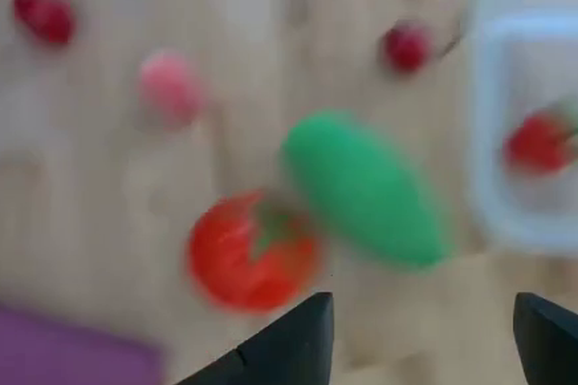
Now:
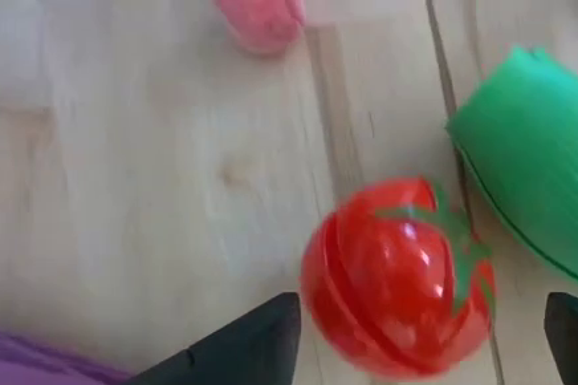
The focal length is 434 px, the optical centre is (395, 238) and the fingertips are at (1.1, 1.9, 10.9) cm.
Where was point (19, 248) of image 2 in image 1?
[16, 249]
